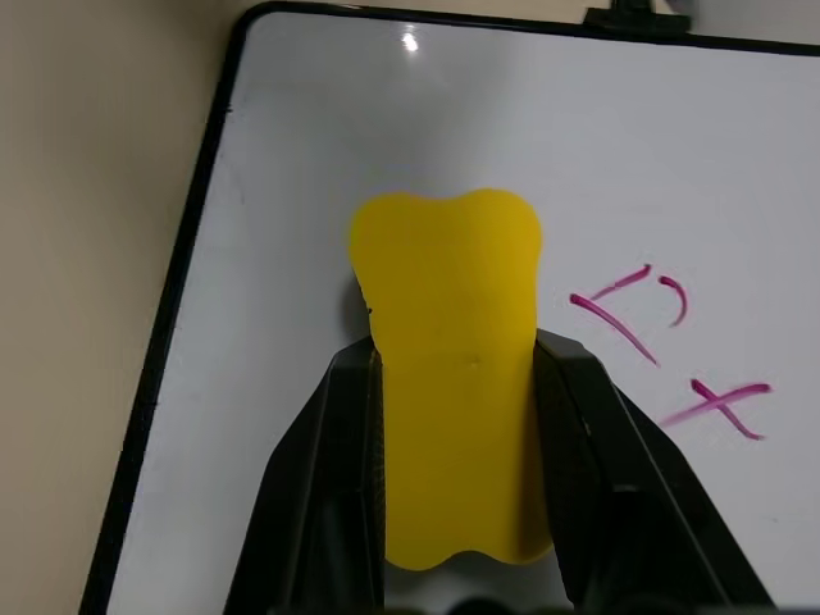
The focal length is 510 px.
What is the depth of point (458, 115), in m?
0.134
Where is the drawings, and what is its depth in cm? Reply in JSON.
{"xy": [728, 400], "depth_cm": 11.0}
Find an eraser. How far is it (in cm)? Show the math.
Pixel: (450, 372)
Opposite edges: (442, 198), (462, 552)
Apparent size = sqrt((462 - 442)^2 + (552 - 198)^2) = 355 px
Real size: about 6.2 cm
Depth = focal length * real size / apparent size = 510 * 6.2 / 355 = 8.9 cm
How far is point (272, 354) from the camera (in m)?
0.107
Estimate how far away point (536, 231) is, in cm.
9.4
